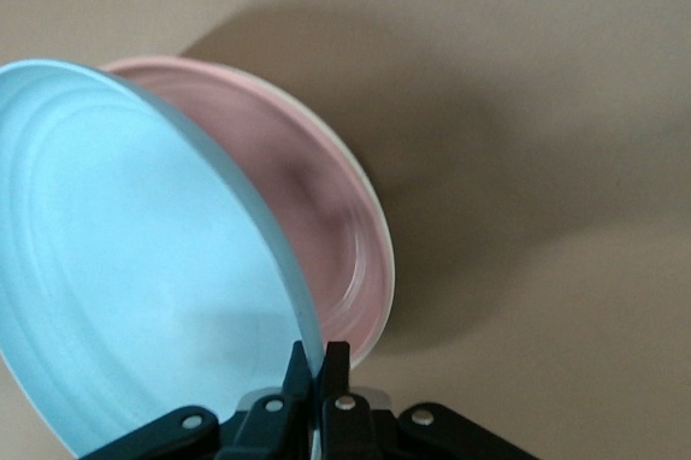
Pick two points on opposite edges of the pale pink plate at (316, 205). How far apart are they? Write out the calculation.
Physical span ≈ 14.5 cm
Edge pixels: (184, 58), (389, 310)
Span in the image = sqrt((389 - 184)^2 + (310 - 58)^2) = 325 px
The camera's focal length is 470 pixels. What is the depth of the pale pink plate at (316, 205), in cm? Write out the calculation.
Distance = focal length * physical span / span in the image = 470 * 14.5 / 325 = 21.0 cm
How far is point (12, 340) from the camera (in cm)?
20.3
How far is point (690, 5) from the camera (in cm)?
16.5
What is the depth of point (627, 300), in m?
0.212
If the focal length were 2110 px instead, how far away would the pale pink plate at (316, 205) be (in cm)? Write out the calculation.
Distance = focal length * physical span / span in the image = 2110 * 14.5 / 325 = 94.1 cm
